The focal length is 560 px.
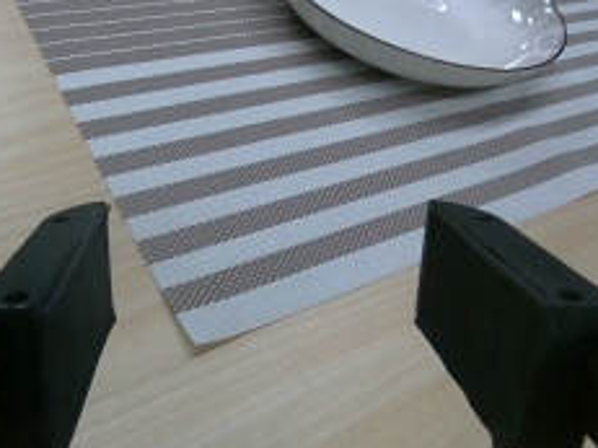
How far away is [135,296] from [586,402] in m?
0.145

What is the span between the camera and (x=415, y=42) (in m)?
0.355

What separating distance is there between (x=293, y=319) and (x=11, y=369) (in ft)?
0.460

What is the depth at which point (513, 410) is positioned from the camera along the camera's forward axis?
0.081 metres

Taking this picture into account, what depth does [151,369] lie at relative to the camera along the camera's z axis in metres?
0.174

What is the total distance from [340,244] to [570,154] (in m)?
0.165

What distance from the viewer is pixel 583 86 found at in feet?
1.239

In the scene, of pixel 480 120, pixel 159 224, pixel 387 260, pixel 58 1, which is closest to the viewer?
pixel 159 224

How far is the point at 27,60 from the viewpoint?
0.815ft

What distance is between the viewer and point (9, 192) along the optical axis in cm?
19.9

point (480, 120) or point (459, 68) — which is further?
point (480, 120)

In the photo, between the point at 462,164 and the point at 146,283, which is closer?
the point at 146,283

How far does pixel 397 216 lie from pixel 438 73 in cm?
8.7

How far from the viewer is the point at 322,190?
0.249 metres

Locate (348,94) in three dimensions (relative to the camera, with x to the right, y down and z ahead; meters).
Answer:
(0.025, -0.069, 0.301)

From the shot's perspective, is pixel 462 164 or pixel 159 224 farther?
pixel 462 164

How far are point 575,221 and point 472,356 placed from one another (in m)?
0.222

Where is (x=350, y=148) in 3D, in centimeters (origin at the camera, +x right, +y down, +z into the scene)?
(2.4, -3.6, 27.2)

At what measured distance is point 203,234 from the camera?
0.214m

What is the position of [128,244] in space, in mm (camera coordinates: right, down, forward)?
(-63, 8, 201)

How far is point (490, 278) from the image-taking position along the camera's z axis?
0.086 metres

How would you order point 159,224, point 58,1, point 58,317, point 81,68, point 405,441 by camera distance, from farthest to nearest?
point 58,1 > point 81,68 > point 159,224 > point 405,441 > point 58,317
